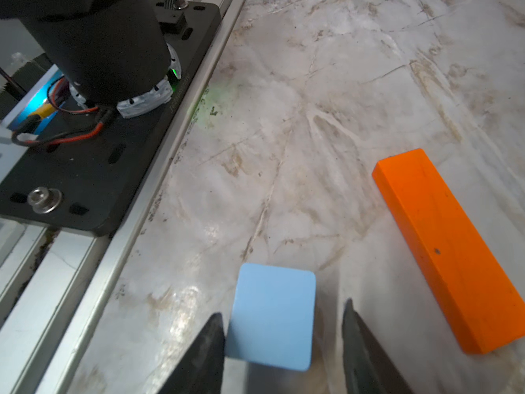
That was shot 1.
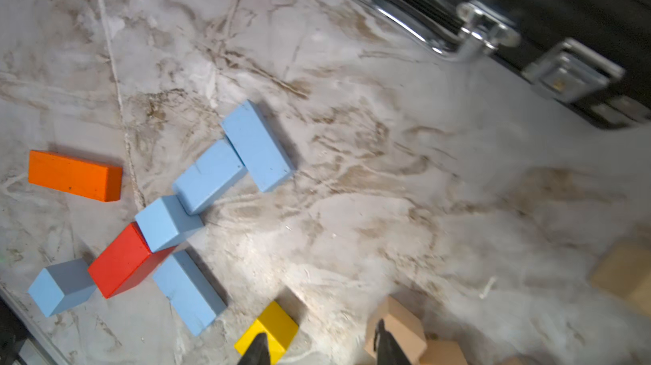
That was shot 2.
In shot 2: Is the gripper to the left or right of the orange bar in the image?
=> right
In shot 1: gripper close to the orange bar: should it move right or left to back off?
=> left
